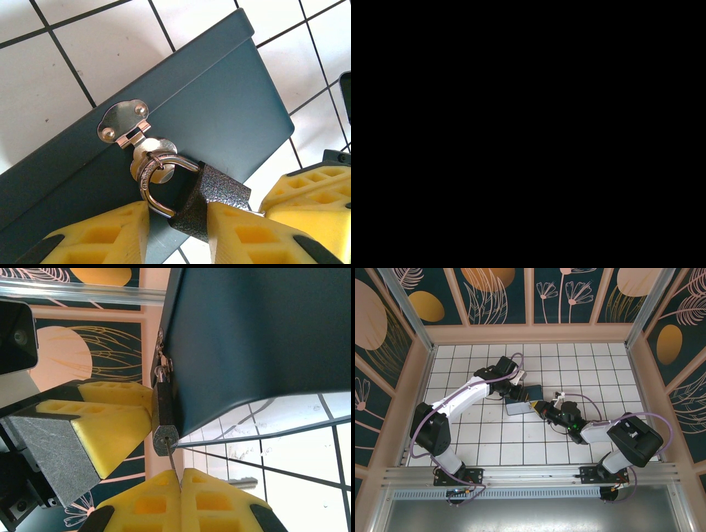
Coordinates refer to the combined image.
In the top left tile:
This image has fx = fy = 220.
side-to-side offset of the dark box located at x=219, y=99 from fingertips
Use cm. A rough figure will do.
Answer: right: 2
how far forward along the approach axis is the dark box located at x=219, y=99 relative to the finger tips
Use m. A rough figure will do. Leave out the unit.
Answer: 0.03
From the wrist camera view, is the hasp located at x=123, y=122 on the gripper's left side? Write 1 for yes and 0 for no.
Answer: 1
